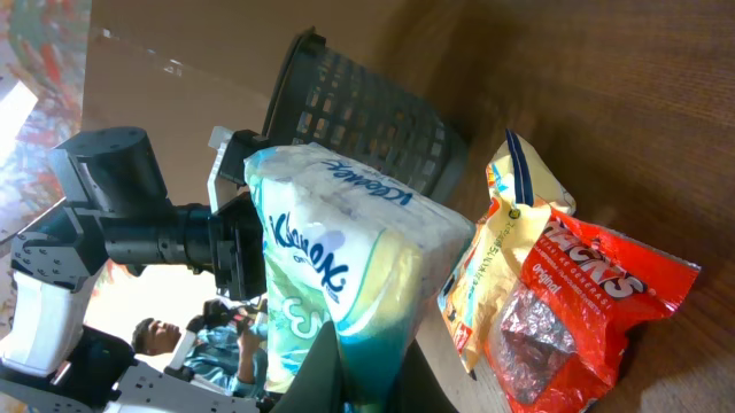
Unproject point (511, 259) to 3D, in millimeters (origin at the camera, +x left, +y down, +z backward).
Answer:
(-125, 47, -315)

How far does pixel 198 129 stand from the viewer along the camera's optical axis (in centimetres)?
108.3

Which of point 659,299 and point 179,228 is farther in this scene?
point 179,228

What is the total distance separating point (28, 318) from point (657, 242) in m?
0.565

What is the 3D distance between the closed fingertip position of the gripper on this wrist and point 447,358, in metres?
0.360

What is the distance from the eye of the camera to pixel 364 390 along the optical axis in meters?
0.076

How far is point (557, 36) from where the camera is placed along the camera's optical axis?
414 millimetres

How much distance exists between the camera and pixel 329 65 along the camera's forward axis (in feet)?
1.647

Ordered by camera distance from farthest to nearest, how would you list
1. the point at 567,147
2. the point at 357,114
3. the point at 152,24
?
the point at 152,24 > the point at 357,114 > the point at 567,147

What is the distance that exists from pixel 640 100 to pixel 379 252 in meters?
0.303

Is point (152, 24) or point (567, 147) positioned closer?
point (567, 147)

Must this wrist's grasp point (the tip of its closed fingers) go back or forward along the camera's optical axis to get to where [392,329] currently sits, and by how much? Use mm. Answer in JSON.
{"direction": "back", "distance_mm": 23}

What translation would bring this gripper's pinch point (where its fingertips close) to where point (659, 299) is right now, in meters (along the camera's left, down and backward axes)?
(-0.158, 0.016, -0.102)

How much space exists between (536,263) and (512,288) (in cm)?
6.4

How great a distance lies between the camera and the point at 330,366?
69 mm

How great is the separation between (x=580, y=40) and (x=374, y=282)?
16.22 inches

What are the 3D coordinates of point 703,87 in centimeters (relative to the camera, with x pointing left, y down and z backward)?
(-21.6, -7.5, -23.5)

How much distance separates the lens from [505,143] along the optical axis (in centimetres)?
34.6

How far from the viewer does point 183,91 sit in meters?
1.053

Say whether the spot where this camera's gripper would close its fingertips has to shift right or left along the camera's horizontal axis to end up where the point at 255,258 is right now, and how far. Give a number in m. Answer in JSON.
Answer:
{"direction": "left", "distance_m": 0.088}

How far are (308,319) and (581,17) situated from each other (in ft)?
1.411

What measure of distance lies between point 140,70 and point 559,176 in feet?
3.732

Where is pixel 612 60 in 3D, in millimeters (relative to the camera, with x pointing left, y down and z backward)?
(-215, -125, -319)

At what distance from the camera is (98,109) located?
1.122 m

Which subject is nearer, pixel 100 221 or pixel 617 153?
pixel 617 153

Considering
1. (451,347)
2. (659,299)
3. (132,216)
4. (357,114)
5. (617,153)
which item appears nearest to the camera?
(659,299)

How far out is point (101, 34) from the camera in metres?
1.027
